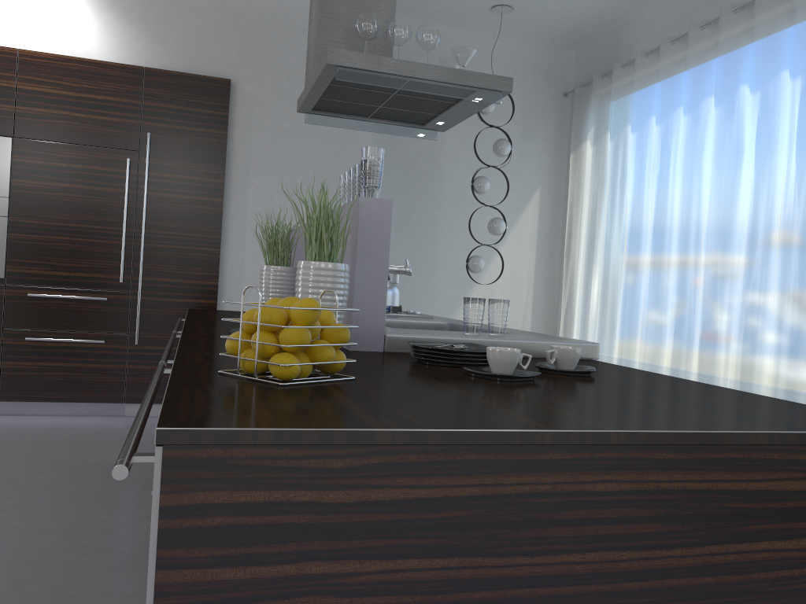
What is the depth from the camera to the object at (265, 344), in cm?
131.8
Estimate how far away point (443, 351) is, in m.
1.838
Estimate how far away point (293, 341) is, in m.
1.278
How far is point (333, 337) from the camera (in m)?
1.365
